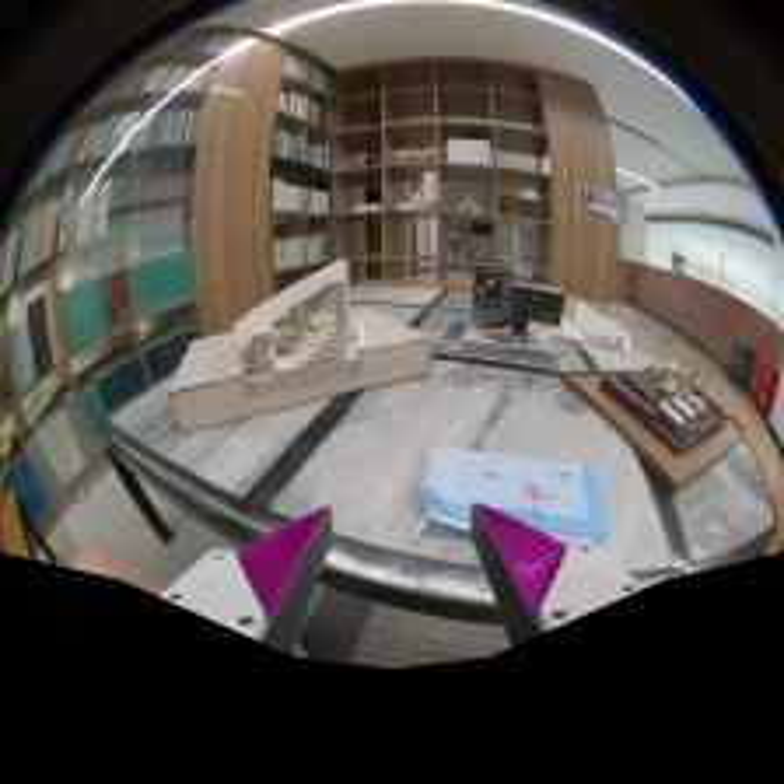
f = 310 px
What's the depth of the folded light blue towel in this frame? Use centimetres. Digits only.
33.3
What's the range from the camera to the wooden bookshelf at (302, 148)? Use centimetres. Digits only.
200.2
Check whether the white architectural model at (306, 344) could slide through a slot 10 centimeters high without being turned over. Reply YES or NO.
NO
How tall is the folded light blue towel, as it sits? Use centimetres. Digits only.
2.3
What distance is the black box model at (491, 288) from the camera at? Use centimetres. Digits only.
94.6
